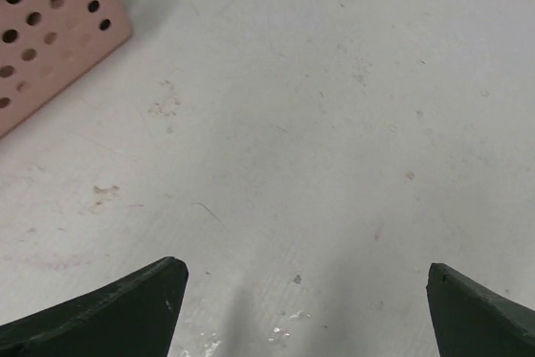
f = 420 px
Project the fingertip-to-basket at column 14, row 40 vector onto the approach axis: how long is it?
approximately 128 mm
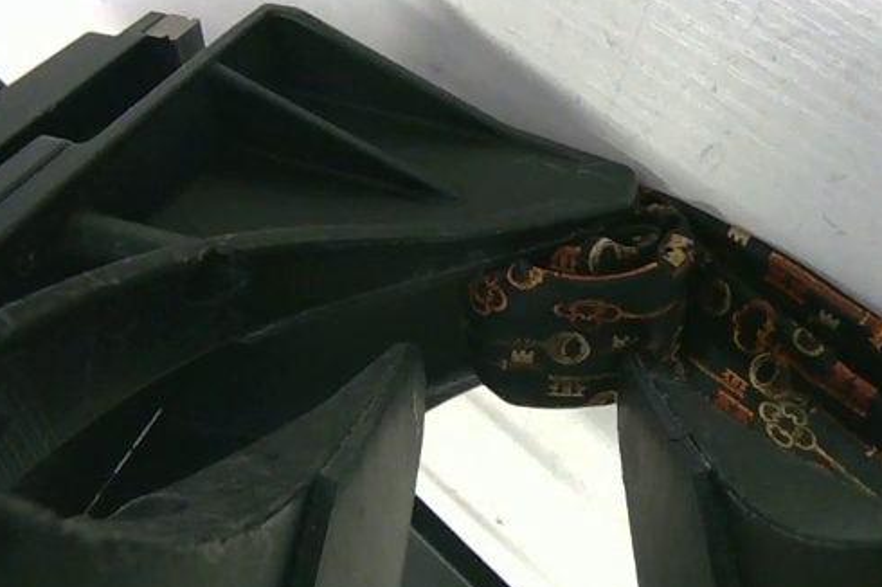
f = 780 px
Project the fingertip-to-pinched fabric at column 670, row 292 vector onto the approach axis: how long is it?
approximately 9 mm
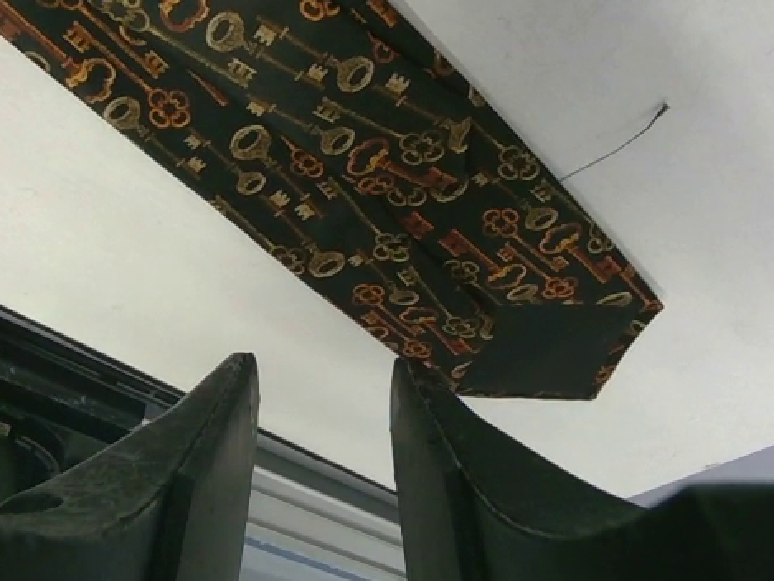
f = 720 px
Project the fingertip-to-pinched fabric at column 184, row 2 vector onto the approach axis: how long is it?
approximately 51 mm
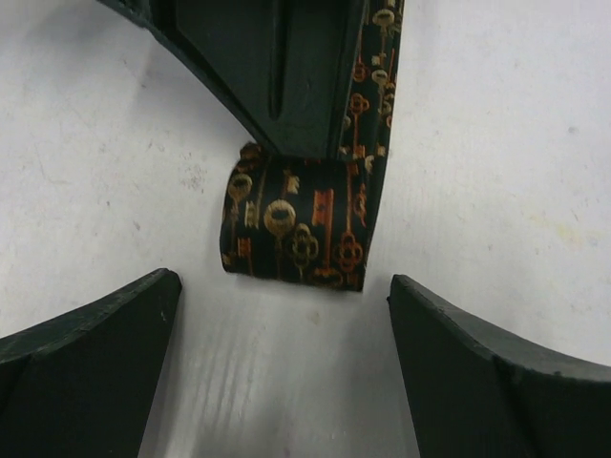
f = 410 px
Project the fingertip-to-pinched fabric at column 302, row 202 vector onto the approach axis: how long is it?
approximately 12 mm
